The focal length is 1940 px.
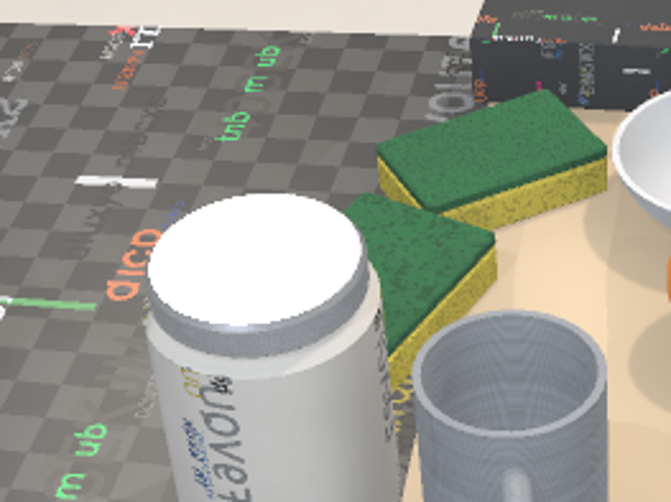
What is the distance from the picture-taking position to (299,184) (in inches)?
36.68

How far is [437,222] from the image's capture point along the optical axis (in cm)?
85.2

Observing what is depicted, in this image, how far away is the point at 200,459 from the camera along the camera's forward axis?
0.698 metres

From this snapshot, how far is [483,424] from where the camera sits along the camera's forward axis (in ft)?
2.348

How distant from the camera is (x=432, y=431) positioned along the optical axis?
0.654m
